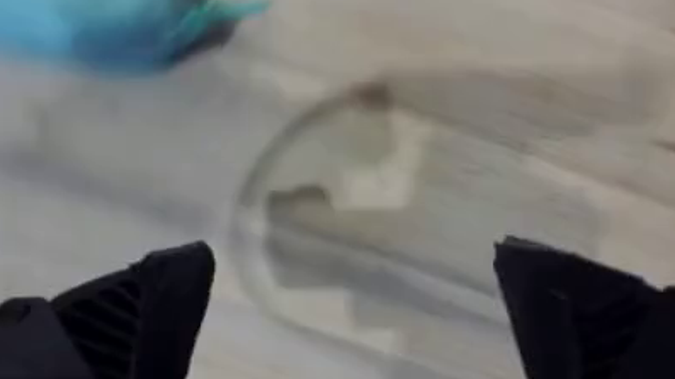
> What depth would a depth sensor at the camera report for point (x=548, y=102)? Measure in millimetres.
358
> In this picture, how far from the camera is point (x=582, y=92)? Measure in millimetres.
357
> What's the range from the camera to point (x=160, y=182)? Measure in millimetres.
374
